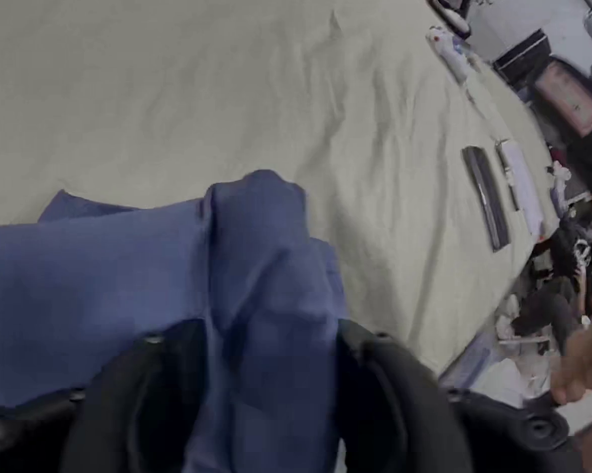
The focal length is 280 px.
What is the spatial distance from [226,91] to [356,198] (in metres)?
0.136

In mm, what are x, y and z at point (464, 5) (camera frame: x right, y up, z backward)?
(2407, 2934, -2533)

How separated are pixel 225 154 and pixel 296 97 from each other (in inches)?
3.65

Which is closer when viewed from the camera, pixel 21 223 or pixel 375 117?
pixel 21 223

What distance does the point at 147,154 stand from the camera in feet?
0.499

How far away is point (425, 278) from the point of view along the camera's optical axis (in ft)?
0.866

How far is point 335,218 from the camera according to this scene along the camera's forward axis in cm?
22.0

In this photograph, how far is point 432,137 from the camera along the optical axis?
1.100 ft

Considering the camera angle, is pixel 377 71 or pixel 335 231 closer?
pixel 335 231

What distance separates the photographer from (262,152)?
0.647ft

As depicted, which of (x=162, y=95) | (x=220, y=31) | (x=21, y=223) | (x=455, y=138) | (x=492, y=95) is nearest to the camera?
(x=21, y=223)

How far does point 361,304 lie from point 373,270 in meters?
0.030

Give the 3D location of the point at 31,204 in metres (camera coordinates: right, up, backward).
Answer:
(-0.143, 0.012, -0.109)

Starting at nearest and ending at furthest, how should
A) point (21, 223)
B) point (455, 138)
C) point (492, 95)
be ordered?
point (21, 223) < point (455, 138) < point (492, 95)

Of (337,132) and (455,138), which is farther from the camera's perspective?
(455,138)

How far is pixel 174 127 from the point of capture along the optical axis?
0.540 ft

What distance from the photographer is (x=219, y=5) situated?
0.204 metres

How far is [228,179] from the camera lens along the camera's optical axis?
178 millimetres

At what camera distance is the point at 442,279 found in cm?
27.9

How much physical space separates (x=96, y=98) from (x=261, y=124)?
12.1 centimetres

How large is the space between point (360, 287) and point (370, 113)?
17.9 centimetres

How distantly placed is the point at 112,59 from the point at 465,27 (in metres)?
4.307

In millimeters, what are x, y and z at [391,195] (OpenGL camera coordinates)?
(91, 37, -262)
